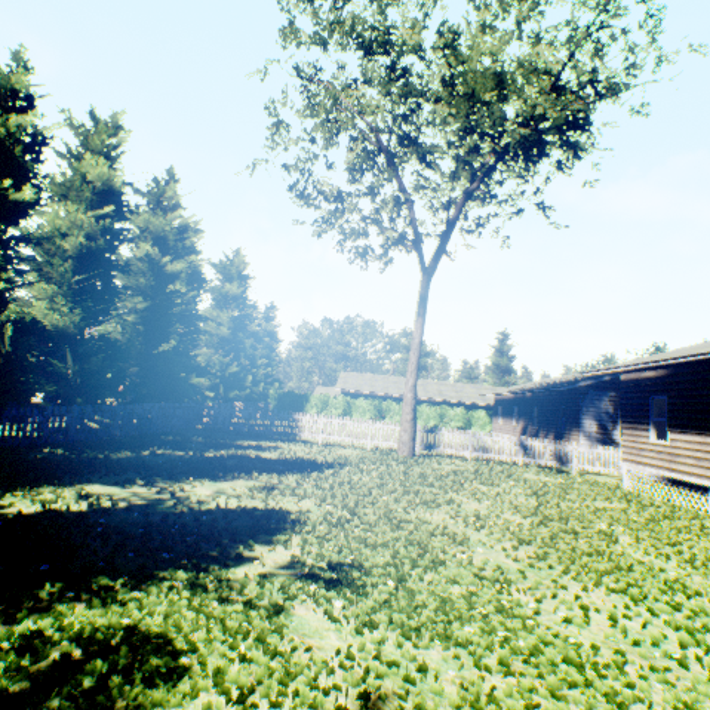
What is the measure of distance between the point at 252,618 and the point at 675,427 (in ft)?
52.9

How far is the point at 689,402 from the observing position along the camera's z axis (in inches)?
608

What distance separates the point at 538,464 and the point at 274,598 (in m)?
23.3

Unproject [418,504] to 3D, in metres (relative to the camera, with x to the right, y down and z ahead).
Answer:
(1.43, 3.37, 11.30)

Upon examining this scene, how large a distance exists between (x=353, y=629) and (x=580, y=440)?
26.2 m

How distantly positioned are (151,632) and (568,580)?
18.3 ft

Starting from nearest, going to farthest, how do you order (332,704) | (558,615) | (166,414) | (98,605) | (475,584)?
1. (332,704)
2. (98,605)
3. (558,615)
4. (475,584)
5. (166,414)

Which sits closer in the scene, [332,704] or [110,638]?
[332,704]

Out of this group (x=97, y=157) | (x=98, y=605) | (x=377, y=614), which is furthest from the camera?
(x=97, y=157)

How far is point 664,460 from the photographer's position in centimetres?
1665

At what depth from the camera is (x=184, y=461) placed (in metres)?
13.0

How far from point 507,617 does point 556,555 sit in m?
3.13

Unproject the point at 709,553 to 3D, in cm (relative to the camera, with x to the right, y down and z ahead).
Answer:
(683, 378, 986)

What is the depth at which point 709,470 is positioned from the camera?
14501 millimetres

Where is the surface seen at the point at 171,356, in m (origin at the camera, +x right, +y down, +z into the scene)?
(-8.17, -0.01, 20.73)

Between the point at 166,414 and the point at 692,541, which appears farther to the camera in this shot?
the point at 166,414

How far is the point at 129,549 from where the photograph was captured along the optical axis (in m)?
6.18

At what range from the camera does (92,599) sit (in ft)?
15.2

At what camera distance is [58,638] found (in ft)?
12.9

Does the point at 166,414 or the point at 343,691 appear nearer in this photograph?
the point at 343,691

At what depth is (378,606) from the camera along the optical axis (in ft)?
17.8

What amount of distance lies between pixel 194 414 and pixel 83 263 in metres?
10.4

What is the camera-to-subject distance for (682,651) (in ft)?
17.0
